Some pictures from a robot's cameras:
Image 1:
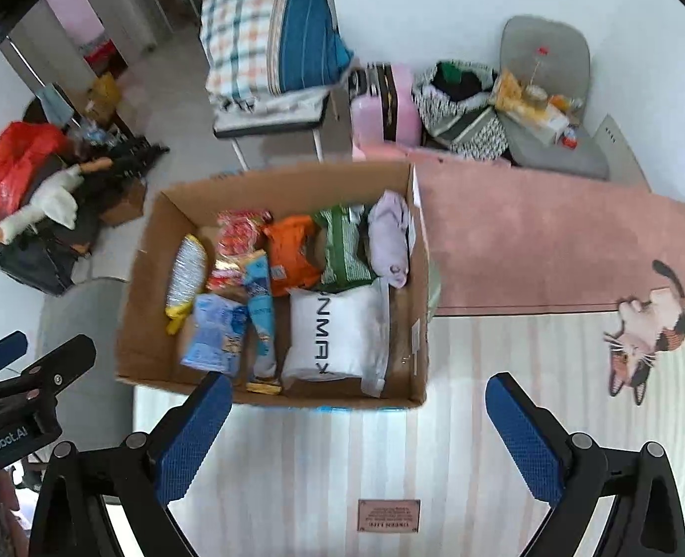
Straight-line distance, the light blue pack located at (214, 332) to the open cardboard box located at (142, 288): 109mm.
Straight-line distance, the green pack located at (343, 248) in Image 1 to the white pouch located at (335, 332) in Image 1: 94mm.
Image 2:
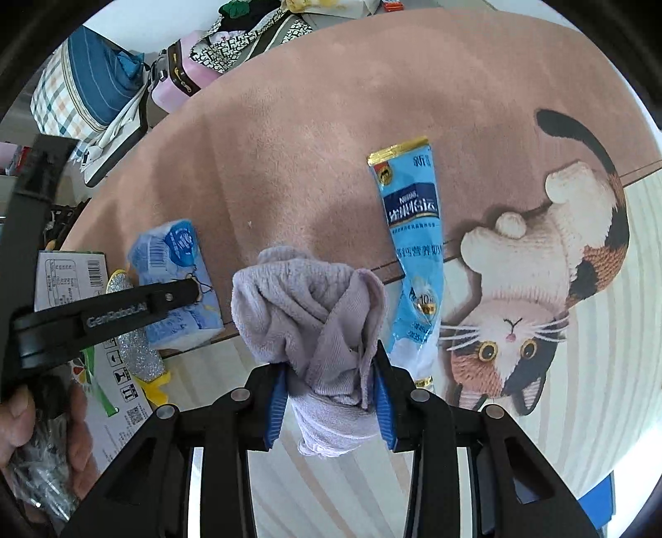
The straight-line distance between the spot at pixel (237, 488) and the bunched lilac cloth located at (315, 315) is 70mm.
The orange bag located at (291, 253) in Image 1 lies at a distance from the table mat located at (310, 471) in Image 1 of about 246mm.
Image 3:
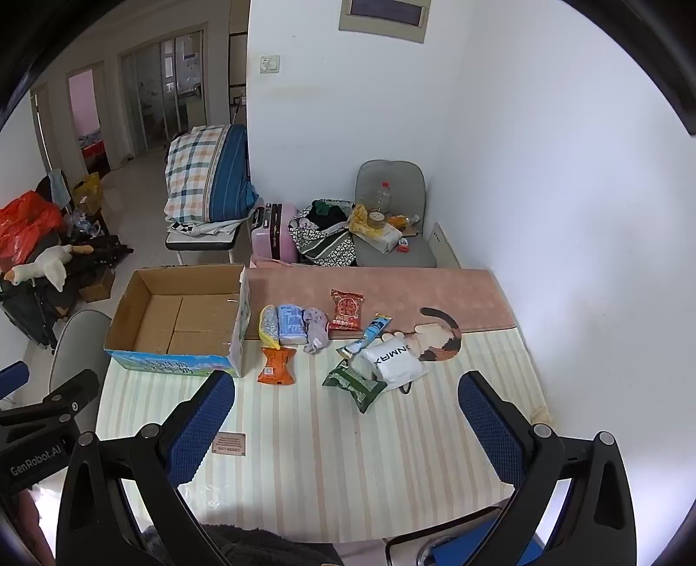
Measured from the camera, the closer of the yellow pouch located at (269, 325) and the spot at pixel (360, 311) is the yellow pouch located at (269, 325).
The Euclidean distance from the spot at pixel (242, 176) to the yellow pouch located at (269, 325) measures 1020mm.
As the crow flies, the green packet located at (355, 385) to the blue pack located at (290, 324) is 212mm.
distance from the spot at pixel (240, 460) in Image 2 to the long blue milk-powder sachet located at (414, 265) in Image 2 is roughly 162mm
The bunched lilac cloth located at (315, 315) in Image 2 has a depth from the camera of 100mm.
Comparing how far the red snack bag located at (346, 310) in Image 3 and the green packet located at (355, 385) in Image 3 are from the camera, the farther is the red snack bag.
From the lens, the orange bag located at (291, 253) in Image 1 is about 335mm away.
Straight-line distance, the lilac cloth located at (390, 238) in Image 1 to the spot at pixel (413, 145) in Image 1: 750mm.
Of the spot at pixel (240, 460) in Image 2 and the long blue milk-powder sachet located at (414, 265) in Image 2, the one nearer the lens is the spot at pixel (240, 460) in Image 2.
